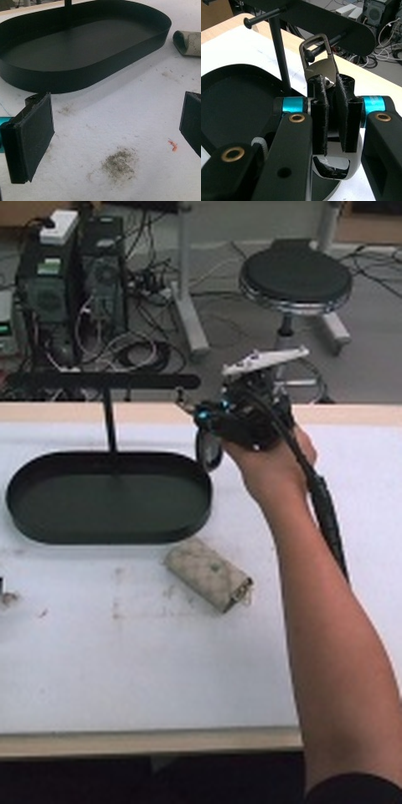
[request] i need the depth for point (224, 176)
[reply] 5cm.
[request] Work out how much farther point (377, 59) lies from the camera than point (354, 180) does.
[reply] 113cm.
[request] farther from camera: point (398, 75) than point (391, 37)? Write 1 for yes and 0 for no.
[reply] 0
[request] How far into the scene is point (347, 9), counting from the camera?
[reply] 159cm.
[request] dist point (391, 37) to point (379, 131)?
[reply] 164cm.
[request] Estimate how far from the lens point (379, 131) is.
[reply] 6cm.
